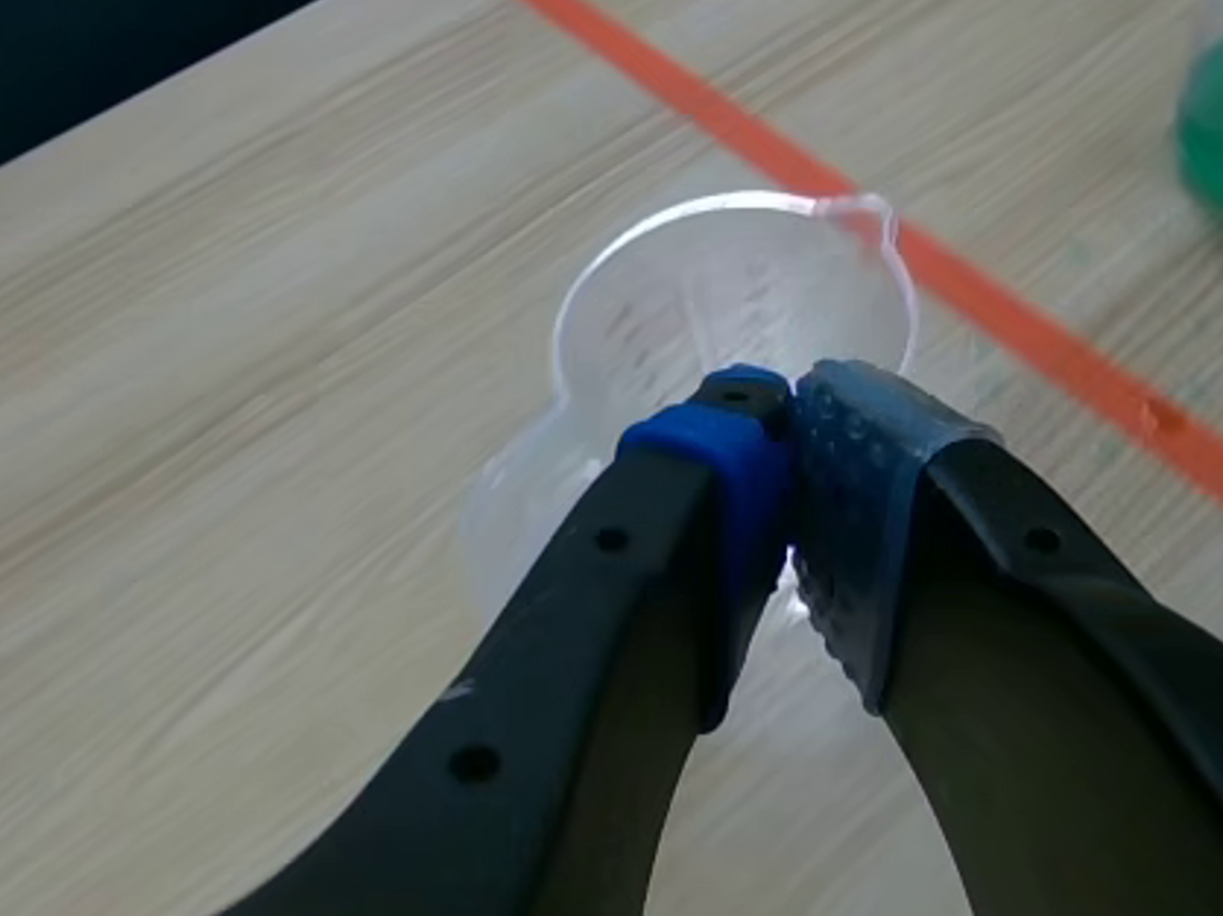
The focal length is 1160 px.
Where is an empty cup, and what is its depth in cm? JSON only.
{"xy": [738, 299], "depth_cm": 33.5}
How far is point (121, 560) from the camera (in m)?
0.376
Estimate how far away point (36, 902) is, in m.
0.308
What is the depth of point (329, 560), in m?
0.365
